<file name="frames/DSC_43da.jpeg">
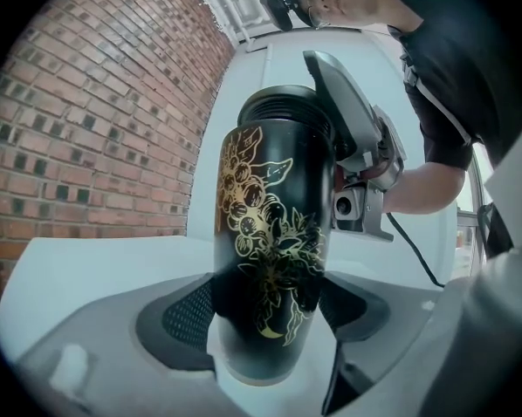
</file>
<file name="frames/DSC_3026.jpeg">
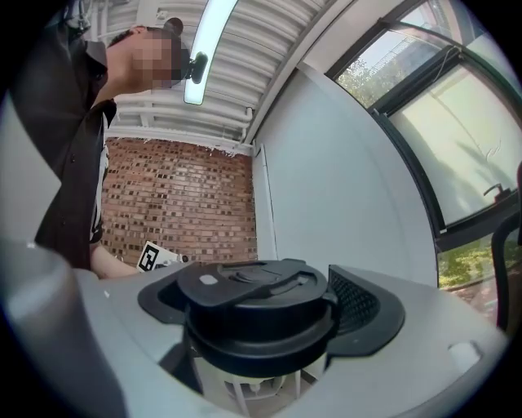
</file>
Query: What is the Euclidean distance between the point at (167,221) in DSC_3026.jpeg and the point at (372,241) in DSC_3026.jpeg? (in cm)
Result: 149.7 cm
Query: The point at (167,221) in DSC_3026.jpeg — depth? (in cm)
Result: 102.0 cm
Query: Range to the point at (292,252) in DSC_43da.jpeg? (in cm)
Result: 7.7 cm
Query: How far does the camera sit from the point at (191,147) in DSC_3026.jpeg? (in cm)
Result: 140.5 cm
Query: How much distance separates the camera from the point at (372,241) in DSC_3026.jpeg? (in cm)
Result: 38.1 cm
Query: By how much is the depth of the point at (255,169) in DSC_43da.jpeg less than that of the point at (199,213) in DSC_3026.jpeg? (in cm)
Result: 111.3 cm
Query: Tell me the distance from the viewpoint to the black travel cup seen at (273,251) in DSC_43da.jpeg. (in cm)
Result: 7.7 cm
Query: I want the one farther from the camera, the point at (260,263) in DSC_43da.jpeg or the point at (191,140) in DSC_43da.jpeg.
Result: the point at (191,140) in DSC_43da.jpeg
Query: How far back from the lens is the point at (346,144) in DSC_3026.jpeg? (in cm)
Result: 50.5 cm
